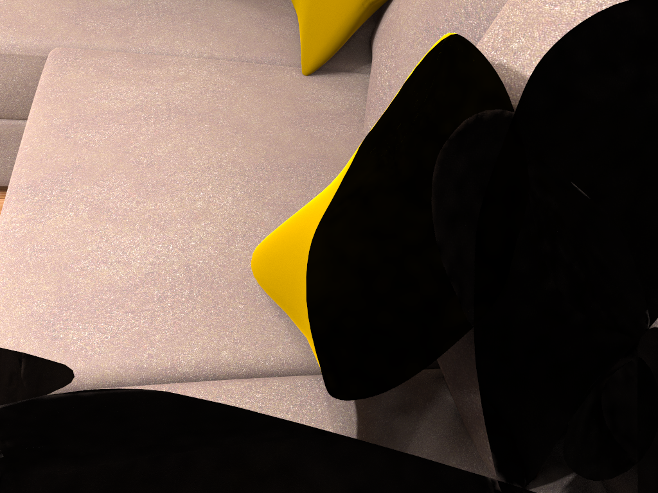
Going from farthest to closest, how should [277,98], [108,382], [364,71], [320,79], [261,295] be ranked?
[364,71] > [320,79] > [277,98] > [261,295] > [108,382]

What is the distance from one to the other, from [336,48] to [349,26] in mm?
66

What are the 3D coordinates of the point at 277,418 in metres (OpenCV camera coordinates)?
(-0.10, 0.32, 1.06)

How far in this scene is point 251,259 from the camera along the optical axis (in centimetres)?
106

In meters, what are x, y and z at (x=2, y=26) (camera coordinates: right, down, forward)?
(-0.84, -0.57, 1.47)

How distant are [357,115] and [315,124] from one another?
0.15 meters

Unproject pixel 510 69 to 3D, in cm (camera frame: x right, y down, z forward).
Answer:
(29, -28, 90)

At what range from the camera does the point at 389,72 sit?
140 centimetres

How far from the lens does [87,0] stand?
1.60 meters

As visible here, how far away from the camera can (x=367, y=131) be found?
143 centimetres

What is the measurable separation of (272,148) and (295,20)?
0.68 meters

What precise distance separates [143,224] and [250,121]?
414 millimetres

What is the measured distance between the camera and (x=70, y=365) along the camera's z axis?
87 centimetres

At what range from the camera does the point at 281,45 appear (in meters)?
1.67

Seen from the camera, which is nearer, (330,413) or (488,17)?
(330,413)

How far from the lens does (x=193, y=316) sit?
37.7 inches

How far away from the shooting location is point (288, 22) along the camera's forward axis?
1.75 meters

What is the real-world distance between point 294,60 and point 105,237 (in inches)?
34.3

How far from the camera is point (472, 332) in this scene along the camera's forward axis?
0.87 metres

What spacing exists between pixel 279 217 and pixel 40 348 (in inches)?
19.2

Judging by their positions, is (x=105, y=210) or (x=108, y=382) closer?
(x=108, y=382)

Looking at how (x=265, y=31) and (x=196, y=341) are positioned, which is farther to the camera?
(x=265, y=31)

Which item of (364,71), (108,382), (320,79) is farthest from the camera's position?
(364,71)
